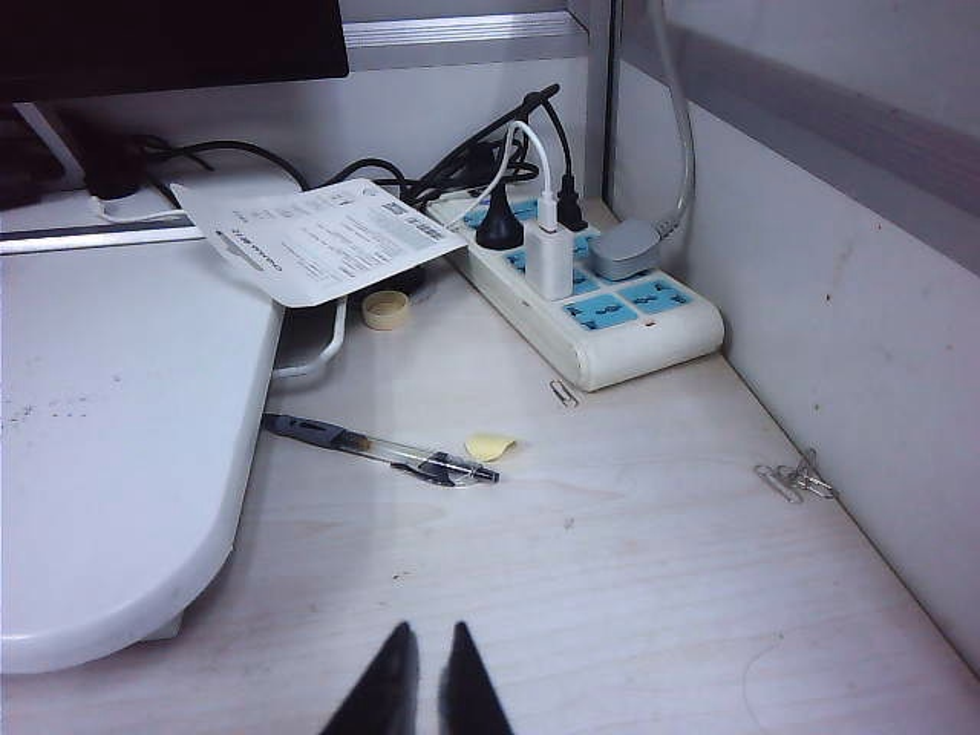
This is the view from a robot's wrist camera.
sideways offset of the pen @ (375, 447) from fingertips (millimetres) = left 60
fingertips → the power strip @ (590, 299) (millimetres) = 336
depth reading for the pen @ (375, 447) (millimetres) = 362
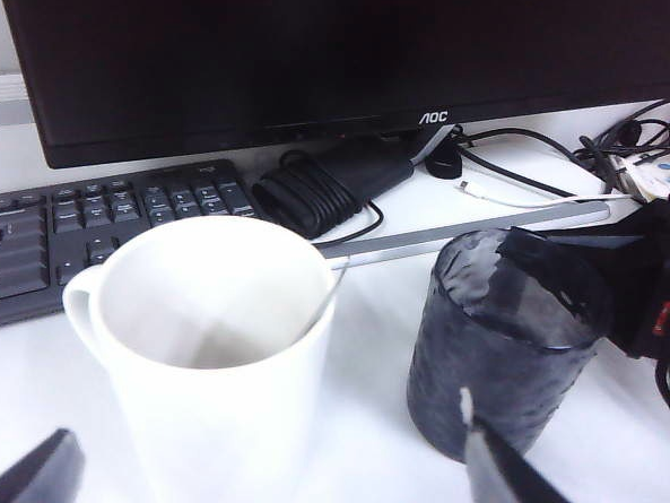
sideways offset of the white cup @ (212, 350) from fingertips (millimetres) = left 42
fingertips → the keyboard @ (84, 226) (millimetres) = 319
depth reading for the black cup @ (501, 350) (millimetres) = 202
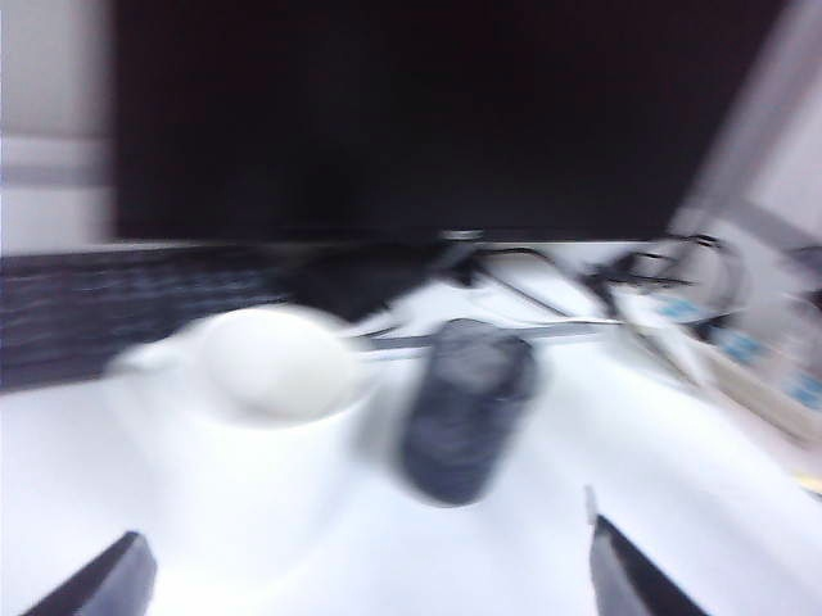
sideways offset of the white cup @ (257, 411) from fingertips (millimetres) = left 82
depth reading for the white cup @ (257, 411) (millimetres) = 318
